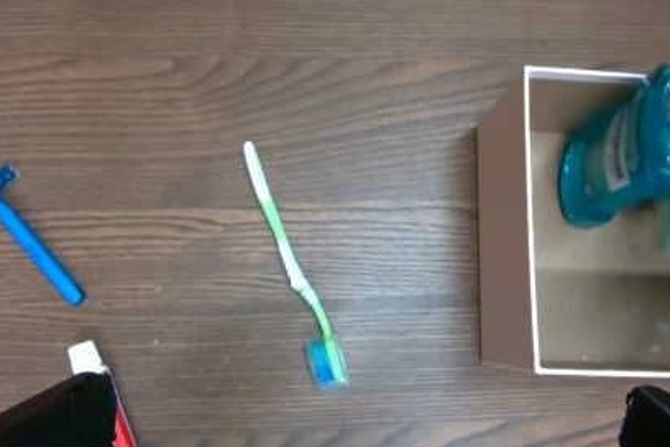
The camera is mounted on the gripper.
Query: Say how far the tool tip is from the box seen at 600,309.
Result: about 14.2 in
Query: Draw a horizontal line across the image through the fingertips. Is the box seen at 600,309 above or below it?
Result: above
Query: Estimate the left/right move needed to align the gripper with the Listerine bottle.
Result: 6.3 in right
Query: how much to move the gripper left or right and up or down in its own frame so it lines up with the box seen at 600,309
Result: 7.0 in right, 6.7 in down
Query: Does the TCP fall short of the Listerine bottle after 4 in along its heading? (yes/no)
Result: yes
